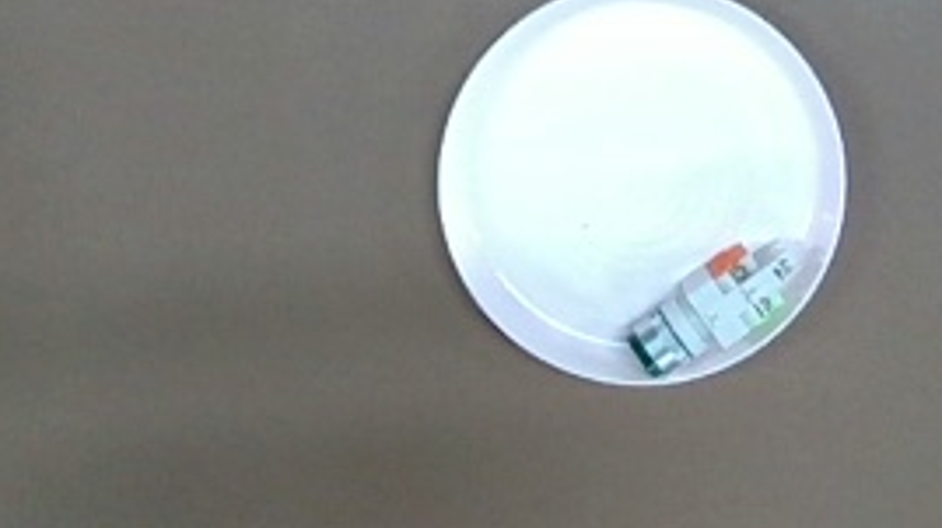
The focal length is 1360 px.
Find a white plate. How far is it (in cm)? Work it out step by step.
Location: (642, 127)
Opposite edges: (439, 183), (845, 183)
Size in the image = 845 - 439 = 406 px
Physical size: about 18.5 cm
Distance = focal length * physical size / size in the image = 1360 * 18.5 / 406 = 62.0 cm
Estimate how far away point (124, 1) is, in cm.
63.2
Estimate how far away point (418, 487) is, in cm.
64.5
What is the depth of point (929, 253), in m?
0.632
